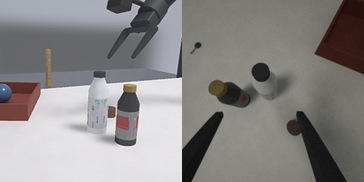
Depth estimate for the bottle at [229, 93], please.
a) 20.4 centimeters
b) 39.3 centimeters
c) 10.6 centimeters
a) 20.4 centimeters
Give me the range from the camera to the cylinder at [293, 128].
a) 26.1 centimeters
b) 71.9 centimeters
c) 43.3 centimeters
a) 26.1 centimeters
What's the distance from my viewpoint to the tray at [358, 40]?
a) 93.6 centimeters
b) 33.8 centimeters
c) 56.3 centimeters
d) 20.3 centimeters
b) 33.8 centimeters
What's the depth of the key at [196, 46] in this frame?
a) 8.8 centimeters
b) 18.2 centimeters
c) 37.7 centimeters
c) 37.7 centimeters
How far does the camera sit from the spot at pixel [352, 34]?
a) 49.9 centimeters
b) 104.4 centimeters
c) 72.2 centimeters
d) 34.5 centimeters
d) 34.5 centimeters
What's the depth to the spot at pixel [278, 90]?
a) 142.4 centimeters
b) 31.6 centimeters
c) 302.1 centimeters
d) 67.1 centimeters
b) 31.6 centimeters
